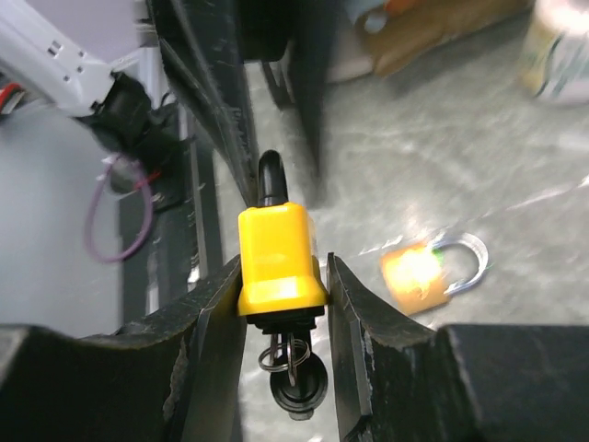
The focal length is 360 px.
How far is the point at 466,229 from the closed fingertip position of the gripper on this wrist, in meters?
0.300

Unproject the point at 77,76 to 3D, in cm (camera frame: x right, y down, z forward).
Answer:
(-25.6, -16.3, 41.1)

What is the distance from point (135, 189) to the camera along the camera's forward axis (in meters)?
0.559

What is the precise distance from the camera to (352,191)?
447mm

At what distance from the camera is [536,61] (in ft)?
1.268

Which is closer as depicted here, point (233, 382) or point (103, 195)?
point (233, 382)

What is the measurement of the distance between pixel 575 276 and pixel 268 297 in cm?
35.6

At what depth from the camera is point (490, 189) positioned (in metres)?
0.396

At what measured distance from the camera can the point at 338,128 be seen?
0.493m

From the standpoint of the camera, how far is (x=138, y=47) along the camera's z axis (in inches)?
28.27

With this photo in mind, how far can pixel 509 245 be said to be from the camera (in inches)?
14.47

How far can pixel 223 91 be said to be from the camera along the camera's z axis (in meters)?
0.122

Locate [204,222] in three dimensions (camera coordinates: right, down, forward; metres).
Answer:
(-0.134, 0.005, 0.502)

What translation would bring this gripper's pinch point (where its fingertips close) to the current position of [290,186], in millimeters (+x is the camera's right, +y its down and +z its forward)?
(-9, -61, 330)

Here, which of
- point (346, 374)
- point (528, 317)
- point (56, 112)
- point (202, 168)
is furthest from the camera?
point (56, 112)

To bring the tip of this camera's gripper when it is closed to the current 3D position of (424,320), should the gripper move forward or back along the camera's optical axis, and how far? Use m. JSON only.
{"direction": "forward", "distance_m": 0.215}

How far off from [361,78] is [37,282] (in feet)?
1.882

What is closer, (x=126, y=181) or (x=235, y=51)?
(x=235, y=51)

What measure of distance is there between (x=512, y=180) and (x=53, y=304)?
0.626m

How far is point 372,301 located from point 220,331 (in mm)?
41

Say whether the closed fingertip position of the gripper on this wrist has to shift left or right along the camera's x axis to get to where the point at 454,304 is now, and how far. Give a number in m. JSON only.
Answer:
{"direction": "right", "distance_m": 0.159}

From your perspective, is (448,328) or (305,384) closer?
(448,328)

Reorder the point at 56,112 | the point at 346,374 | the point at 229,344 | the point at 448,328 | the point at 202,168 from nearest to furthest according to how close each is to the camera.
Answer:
the point at 448,328
the point at 346,374
the point at 229,344
the point at 202,168
the point at 56,112

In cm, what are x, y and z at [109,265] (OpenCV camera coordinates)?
(-27.6, 6.7, 51.5)

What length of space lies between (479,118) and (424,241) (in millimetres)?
171

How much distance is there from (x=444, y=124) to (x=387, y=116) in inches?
2.83

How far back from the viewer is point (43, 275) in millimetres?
549
